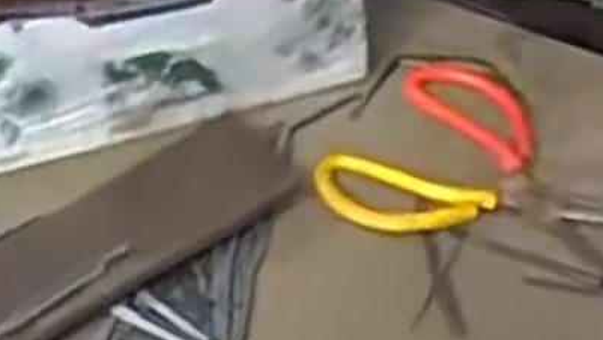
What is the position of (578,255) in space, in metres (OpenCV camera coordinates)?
(0.153, 0.047, 0.677)

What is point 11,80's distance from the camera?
2.301 feet

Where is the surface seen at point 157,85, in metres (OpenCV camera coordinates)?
(-0.091, -0.054, 0.733)

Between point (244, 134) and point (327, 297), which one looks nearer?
point (327, 297)

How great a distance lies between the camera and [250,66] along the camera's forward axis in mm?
745

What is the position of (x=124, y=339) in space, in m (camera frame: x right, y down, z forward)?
(-0.099, 0.094, 0.648)

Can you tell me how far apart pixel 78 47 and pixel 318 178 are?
0.545 feet

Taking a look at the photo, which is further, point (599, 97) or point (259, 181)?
point (599, 97)

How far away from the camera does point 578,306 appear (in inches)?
25.71

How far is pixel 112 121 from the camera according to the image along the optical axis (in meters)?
0.749

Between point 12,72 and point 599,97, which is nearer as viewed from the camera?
point 12,72

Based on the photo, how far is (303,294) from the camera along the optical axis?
66.6 centimetres

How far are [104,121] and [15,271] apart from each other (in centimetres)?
12.5

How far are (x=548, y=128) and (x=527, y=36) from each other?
3.21 inches

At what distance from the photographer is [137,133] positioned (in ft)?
2.509

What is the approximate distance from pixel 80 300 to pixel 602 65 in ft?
1.241

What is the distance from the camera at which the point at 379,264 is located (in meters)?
0.680

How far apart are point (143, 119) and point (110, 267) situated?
130 mm

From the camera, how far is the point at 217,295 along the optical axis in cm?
66.4

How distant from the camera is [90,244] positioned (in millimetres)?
662

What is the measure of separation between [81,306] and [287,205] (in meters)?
0.131
